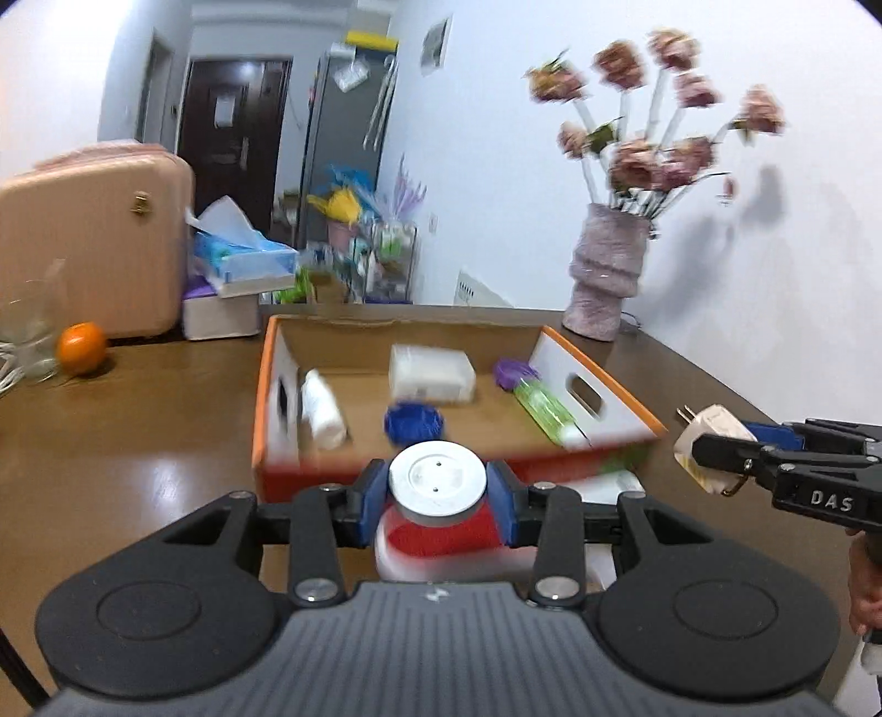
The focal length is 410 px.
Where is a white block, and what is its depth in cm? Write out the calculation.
Pixel: (432, 372)
Endpoints: (388, 372), (475, 377)
Span in the image = sqrt((475 - 388)**2 + (377 - 372)**2) = 87 px
Physical span ~ 8.8 cm
Depth = focal length * physical span / span in the image = 410 * 8.8 / 87 = 41.5 cm
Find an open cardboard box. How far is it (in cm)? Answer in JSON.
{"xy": [598, 394], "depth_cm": 40.3}
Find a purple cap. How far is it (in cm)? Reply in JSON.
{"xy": [515, 373], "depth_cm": 47.3}
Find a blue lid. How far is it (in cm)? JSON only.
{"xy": [413, 421], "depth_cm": 36.0}
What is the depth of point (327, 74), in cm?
224.4
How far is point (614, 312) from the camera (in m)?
0.682
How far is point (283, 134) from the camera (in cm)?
367.1
